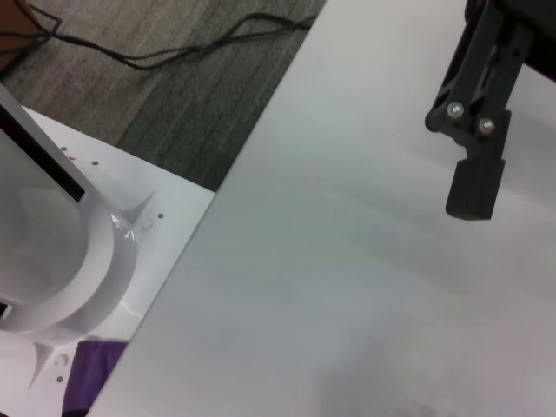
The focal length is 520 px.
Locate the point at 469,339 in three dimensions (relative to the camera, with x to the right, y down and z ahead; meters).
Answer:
(0.077, 0.054, 0.219)

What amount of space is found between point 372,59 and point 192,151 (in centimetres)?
97.3

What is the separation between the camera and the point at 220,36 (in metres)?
1.306

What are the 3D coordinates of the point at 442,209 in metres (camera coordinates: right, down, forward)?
(0.072, 0.000, 0.240)

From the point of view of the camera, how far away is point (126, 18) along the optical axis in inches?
52.38

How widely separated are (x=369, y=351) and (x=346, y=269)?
36 millimetres

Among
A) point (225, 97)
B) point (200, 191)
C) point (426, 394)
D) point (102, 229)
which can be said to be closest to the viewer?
point (426, 394)

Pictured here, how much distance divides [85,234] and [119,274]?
2.96 inches

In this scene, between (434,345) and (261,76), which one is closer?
(434,345)

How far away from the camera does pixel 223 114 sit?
1236mm

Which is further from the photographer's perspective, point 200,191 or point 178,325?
point 200,191

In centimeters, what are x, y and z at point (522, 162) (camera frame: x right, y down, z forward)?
(11.1, -2.2, 24.7)

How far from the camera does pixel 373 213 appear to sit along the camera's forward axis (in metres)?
0.241

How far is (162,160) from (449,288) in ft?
3.430

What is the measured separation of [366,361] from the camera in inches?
8.58

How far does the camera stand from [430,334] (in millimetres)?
221

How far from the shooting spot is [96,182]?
2.412 ft

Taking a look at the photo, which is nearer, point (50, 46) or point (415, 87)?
point (415, 87)

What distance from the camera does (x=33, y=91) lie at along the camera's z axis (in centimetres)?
127.3

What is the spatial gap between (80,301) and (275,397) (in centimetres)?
45.6

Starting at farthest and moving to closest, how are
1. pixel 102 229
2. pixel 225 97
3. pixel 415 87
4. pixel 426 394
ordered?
1. pixel 225 97
2. pixel 102 229
3. pixel 415 87
4. pixel 426 394

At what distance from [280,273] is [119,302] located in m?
0.497

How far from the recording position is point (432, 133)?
0.834 feet
